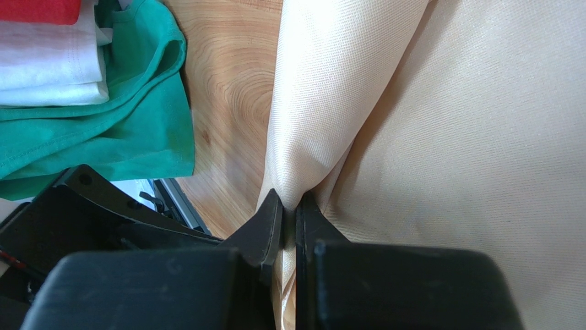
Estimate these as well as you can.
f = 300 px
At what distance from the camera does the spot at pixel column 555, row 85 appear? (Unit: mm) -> It's about 69 mm away.
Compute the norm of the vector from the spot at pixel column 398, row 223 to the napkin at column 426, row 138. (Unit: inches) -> Looks like 1.5 in.
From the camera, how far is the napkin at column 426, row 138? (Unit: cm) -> It's 9.9 cm away.
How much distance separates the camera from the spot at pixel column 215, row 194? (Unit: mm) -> Depth: 281 mm.
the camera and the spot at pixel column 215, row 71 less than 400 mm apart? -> yes
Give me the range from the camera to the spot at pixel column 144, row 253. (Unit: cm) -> Looks like 3.4 cm.
